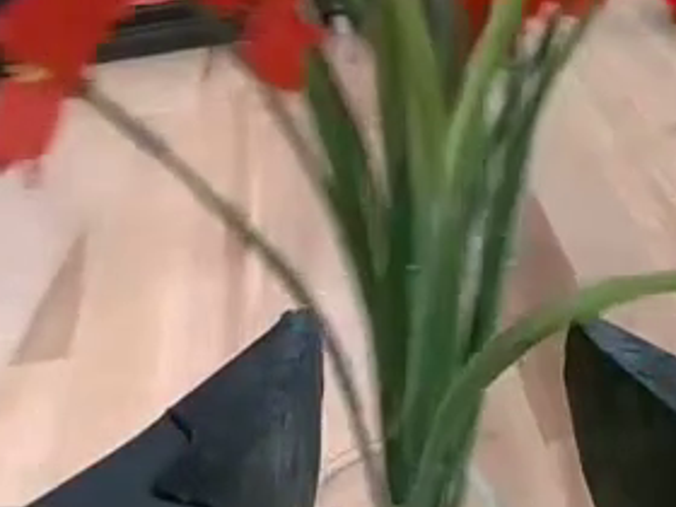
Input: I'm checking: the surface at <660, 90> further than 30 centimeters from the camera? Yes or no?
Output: yes
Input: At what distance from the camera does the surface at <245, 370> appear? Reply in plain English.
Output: Estimated at 8.6 centimeters.
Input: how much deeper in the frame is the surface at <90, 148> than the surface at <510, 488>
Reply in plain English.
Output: 25.5 centimeters, approximately.
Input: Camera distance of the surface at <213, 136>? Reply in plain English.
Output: Approximately 56.7 centimeters.
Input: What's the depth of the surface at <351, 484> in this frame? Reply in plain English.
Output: It's about 33.5 centimeters away.
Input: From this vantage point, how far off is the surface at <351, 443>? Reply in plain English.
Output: 35.1 centimeters, roughly.
